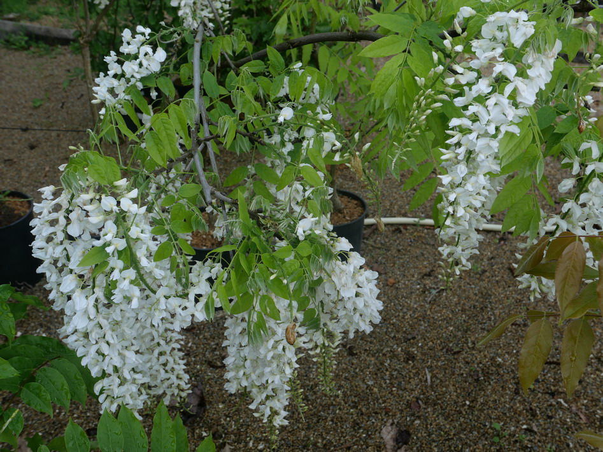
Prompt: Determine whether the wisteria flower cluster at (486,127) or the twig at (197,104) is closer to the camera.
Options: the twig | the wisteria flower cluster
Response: the wisteria flower cluster

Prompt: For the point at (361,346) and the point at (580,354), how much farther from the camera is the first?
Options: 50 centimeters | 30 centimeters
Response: 50 centimeters

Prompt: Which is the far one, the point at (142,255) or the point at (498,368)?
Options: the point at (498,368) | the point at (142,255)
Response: the point at (498,368)

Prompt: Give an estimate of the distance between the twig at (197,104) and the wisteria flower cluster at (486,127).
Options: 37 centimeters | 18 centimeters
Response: 37 centimeters

